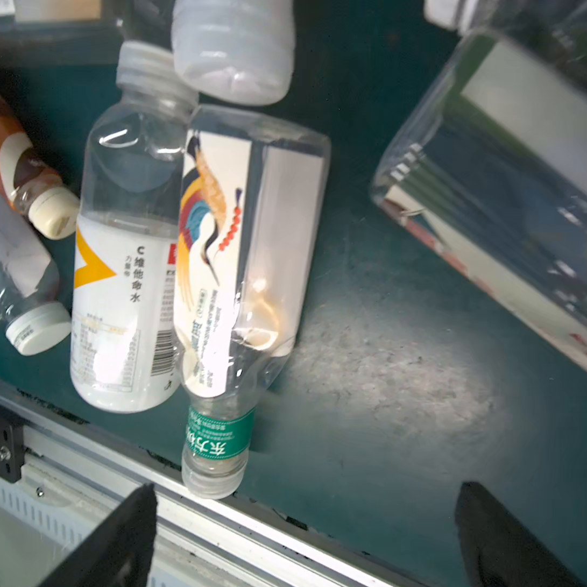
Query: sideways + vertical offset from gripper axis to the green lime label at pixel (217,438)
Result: 1.7 in left, then 2.7 in down.
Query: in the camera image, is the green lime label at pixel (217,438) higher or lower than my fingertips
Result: Higher.
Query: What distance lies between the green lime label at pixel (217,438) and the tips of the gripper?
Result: Roughly 4.7 in.
